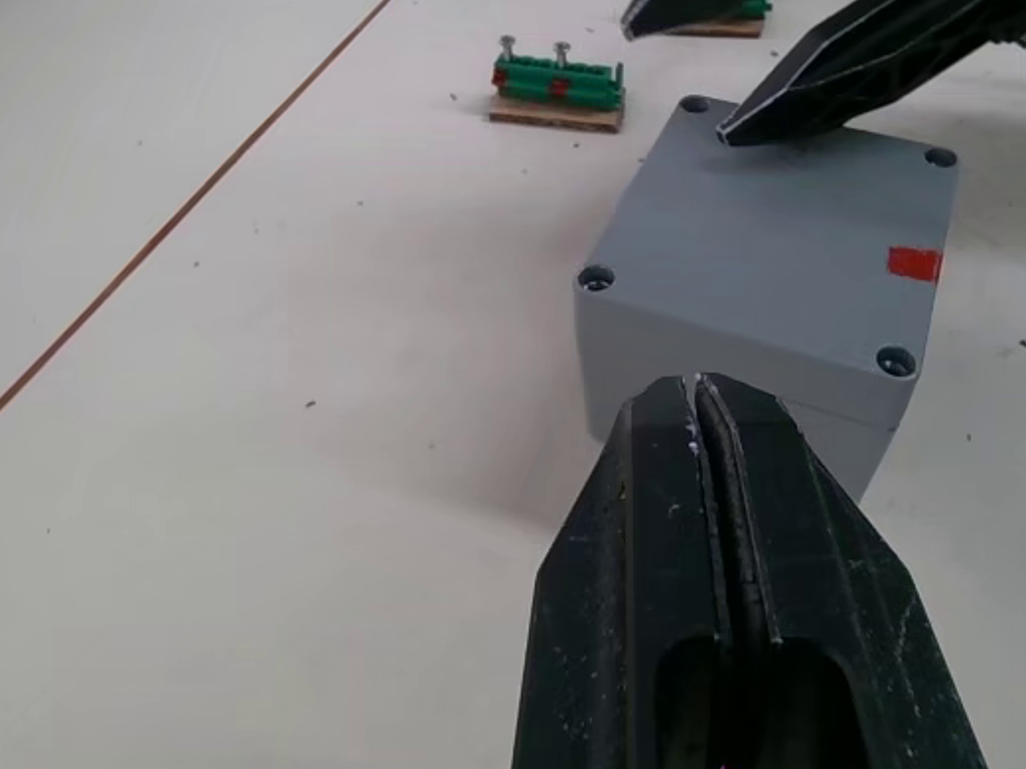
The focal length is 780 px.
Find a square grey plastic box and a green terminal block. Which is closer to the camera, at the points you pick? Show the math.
Square grey plastic box: pixel (776, 269), depth ≈ 16.4 cm
Green terminal block: pixel (521, 77), depth ≈ 28.7 cm
Comparison: 16.4 < 28.7
Closer: square grey plastic box
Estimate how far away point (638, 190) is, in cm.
17.8
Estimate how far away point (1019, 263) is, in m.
0.242
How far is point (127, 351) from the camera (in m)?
0.228
